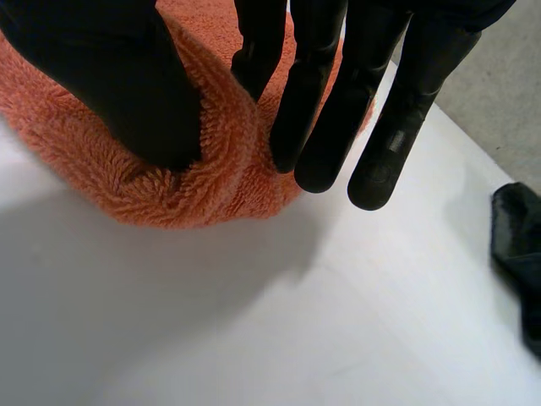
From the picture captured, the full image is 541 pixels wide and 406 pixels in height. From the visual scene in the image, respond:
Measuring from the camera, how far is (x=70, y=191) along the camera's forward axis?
0.107 metres

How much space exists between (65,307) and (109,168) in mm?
42

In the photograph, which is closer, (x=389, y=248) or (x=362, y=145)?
(x=389, y=248)

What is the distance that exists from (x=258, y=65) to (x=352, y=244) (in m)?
0.104

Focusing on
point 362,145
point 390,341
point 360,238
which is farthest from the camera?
point 362,145

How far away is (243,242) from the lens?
14.0cm

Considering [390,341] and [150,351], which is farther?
[390,341]

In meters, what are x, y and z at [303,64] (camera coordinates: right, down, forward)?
(0.014, -0.054, 0.133)

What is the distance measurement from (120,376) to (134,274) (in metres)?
0.030

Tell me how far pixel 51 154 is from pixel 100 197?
2.0 cm

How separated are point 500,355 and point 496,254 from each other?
0.108 meters

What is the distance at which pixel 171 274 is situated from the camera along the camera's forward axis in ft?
0.370

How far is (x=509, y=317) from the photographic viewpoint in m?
0.231

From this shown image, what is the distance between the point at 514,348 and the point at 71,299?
0.823 ft

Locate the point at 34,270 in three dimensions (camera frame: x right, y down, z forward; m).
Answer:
(-0.064, 0.019, 0.091)

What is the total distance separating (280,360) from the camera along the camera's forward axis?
117mm

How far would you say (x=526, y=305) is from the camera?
24.6cm

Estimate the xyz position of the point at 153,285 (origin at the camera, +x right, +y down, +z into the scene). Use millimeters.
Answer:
(-37, 28, 107)

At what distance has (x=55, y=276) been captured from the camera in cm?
9.3

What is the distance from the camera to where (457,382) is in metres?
0.162

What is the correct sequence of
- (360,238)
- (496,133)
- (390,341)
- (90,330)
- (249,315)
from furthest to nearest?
1. (496,133)
2. (360,238)
3. (390,341)
4. (249,315)
5. (90,330)

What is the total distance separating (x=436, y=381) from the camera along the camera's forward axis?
15.5 centimetres

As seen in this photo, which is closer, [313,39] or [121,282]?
[121,282]
